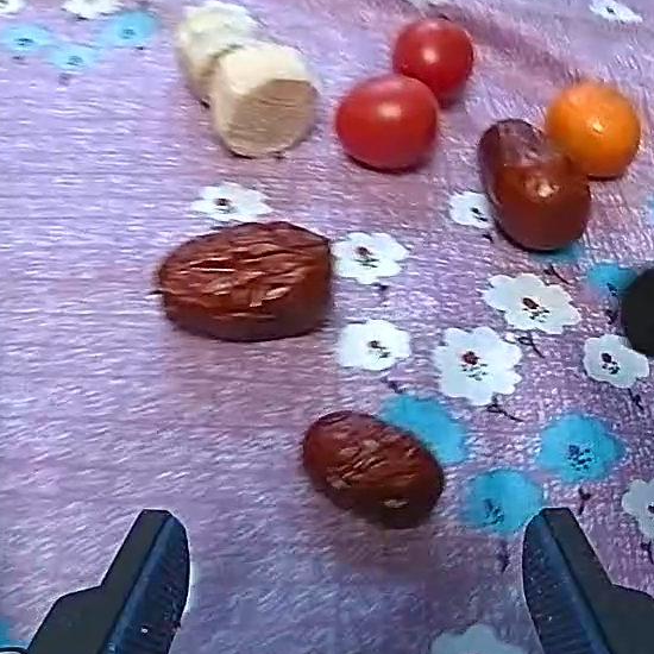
Q: What would a ruler say the wrinkled date seen at (373, 470) is, lengthwise? Measure in cm. Answer in JSON.
A: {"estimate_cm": 3.2}
Q: How broad is the wrinkled date seen at (373, 470)? Measure in cm. Answer in JSON.
A: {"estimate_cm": 2.1}
